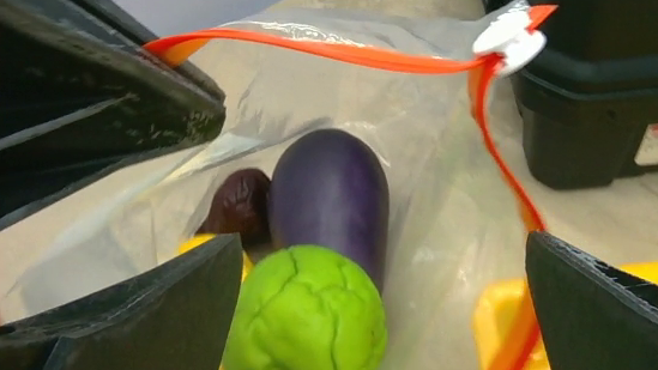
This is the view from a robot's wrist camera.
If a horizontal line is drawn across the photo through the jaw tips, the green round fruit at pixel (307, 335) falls below it.
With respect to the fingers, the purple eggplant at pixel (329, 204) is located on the left.
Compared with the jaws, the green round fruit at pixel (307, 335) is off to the left.
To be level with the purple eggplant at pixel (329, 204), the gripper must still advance 9.6 cm.
